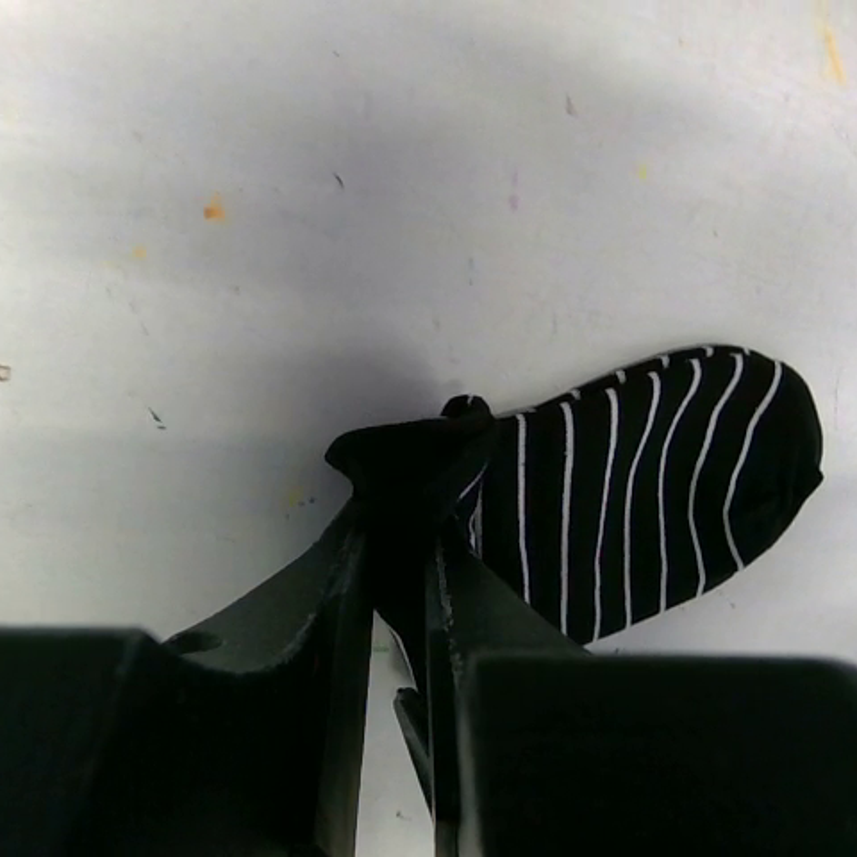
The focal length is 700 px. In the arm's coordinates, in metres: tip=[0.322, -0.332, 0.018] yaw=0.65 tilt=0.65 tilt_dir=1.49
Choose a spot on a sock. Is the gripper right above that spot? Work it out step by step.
Sock: at (629, 491)
Where the gripper would land: (388, 500)
Error right in the picture ~ 0.065 m
Error up in the picture ~ -0.010 m
Picture right, in the arm's axes = (cos(yaw), sin(yaw)) = (cos(0.65), sin(0.65)) = (0.796, 0.605)
Picture up, in the arm's axes = (-sin(yaw), cos(yaw)) = (-0.605, 0.796)
Move = error right * picture right + error up * picture up = 0.065 * (0.796, 0.605) + (-0.010) * (-0.605, 0.796) = (0.058, 0.031) m
Target = tip + move = (0.322, -0.332) + (0.058, 0.031) = (0.380, -0.301) m
Length of the move = sqrt(0.058**2 + 0.031**2) = 0.066 m
Lined up (within 0.02 m)? 0.066 >= 0.02, so no
